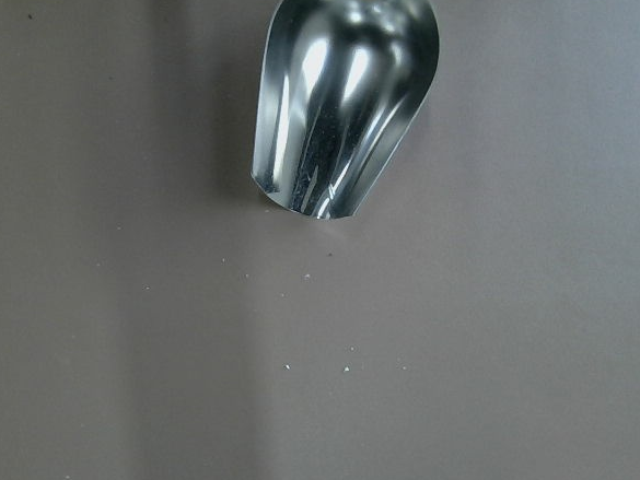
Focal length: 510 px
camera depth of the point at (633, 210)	32 cm
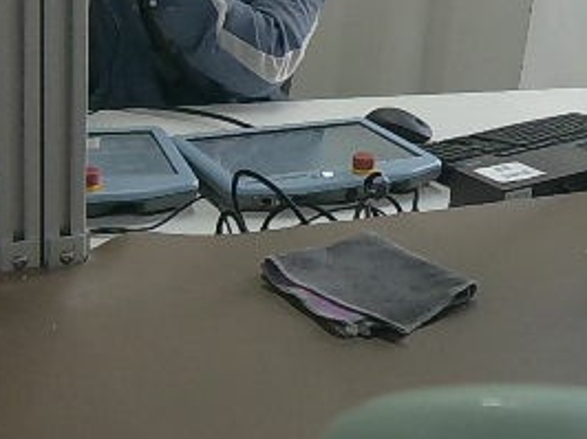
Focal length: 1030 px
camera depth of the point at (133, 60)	153 cm
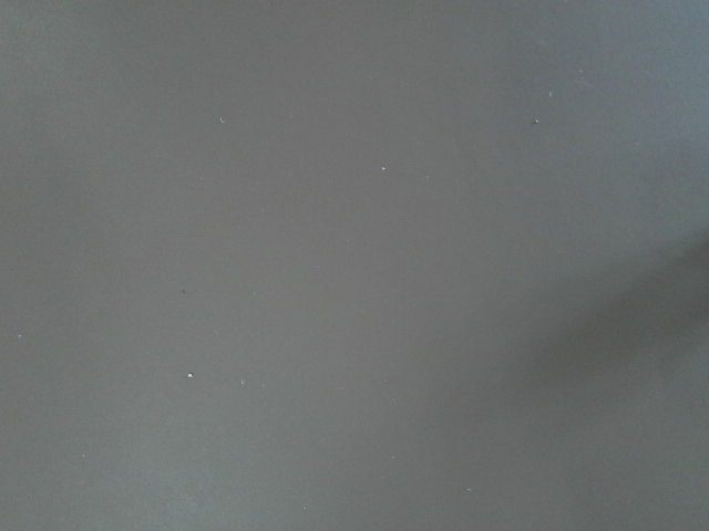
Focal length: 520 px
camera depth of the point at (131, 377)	37 cm
